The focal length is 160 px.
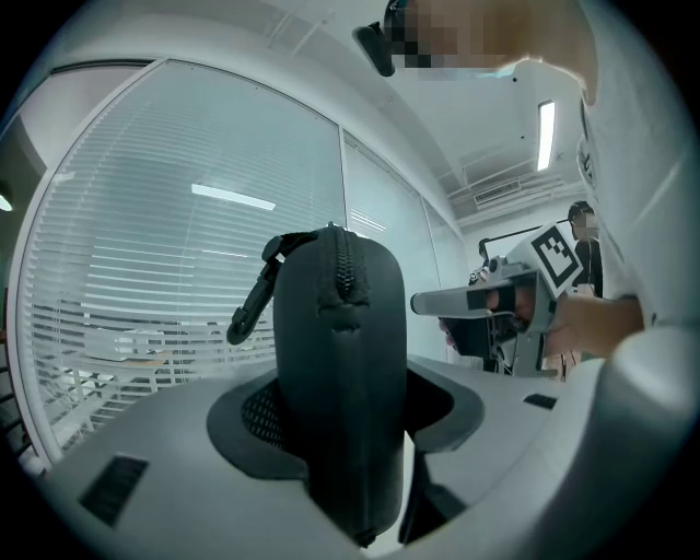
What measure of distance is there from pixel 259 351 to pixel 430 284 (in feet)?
4.066

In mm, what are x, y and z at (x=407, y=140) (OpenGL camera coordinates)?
(789, 1868, -1815)

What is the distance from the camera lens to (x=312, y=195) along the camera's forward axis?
58.9 cm

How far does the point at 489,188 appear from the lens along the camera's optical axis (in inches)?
88.74

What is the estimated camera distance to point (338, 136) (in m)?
0.778

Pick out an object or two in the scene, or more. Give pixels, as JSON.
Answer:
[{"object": "long ceiling lamp", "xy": [545, 118]}]

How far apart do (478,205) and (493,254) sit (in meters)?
2.205

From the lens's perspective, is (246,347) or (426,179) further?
(426,179)

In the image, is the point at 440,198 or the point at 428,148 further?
the point at 440,198

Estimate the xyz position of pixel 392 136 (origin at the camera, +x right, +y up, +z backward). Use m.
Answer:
(0.456, 1.515, -1.432)

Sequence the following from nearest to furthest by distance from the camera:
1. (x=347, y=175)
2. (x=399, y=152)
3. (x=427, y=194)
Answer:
1. (x=347, y=175)
2. (x=399, y=152)
3. (x=427, y=194)

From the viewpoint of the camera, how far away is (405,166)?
1422 mm

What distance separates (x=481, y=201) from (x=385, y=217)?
2836mm

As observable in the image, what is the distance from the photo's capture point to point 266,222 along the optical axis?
44.7 centimetres

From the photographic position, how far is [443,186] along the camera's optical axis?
8.830 feet

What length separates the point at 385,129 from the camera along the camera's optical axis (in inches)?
53.82

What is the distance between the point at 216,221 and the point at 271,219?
16.1cm

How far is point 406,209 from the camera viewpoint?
3.978 ft
